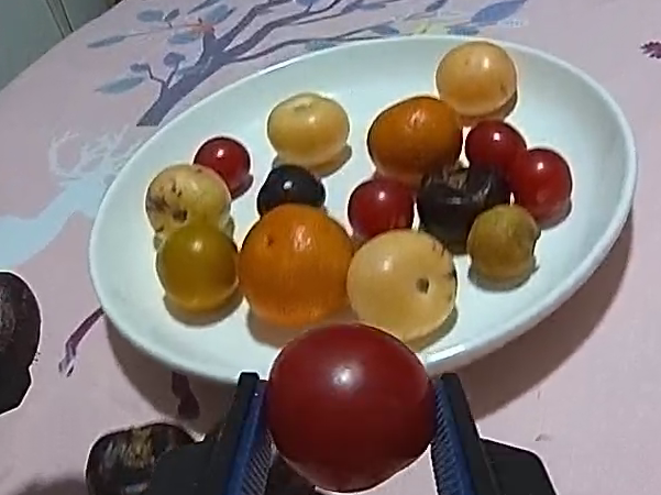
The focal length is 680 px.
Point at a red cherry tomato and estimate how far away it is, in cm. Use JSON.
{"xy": [349, 404], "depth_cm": 10.7}
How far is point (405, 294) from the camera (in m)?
0.242
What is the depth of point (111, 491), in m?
0.214
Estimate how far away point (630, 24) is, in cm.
44.6
